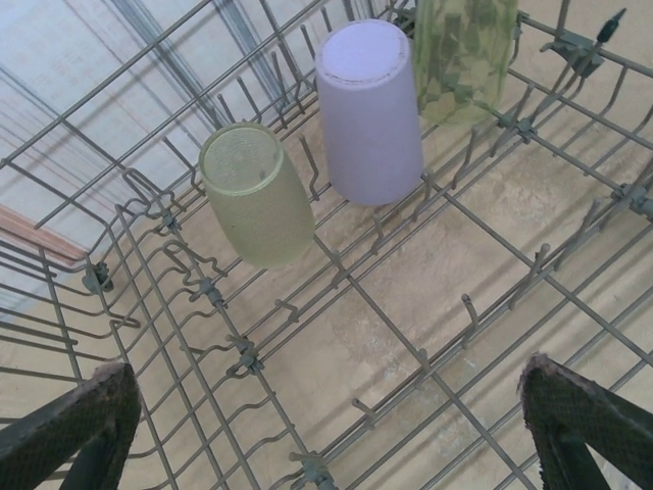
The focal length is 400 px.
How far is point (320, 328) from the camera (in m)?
0.363
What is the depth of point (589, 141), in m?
0.355
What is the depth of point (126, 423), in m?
0.090
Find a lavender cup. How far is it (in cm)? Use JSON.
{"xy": [369, 113], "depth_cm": 25.8}
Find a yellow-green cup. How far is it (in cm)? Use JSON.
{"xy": [256, 194], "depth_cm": 25.9}
